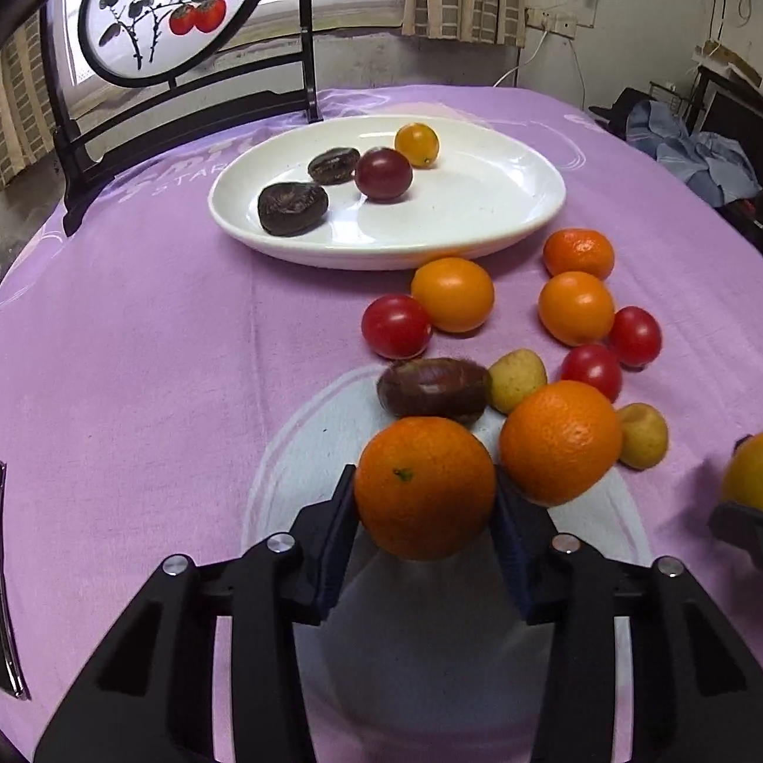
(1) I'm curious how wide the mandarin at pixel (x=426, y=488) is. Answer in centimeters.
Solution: approximately 4.1 cm
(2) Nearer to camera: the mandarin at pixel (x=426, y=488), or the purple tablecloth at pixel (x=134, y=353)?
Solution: the mandarin
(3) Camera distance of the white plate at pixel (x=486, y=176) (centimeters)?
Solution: approximately 25.8 cm
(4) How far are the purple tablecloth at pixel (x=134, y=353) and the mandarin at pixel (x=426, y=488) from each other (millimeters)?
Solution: approximately 181 mm
